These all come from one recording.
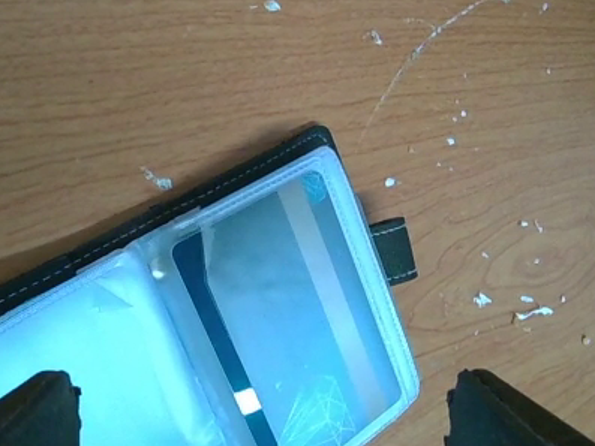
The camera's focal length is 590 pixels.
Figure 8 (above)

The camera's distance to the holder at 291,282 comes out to 0.178 m.
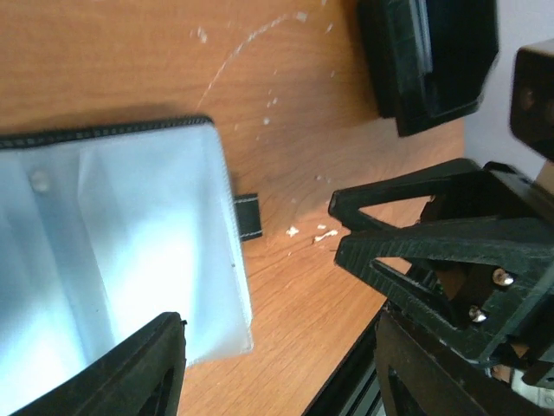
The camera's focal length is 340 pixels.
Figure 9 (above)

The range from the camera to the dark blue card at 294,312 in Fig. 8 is 0.179 m.
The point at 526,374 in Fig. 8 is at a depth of 0.285 m.
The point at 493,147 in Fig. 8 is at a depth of 0.270 m.
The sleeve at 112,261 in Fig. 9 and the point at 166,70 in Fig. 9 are 0.084 m apart.
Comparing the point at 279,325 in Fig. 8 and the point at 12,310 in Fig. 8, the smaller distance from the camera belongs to the point at 12,310 in Fig. 8.
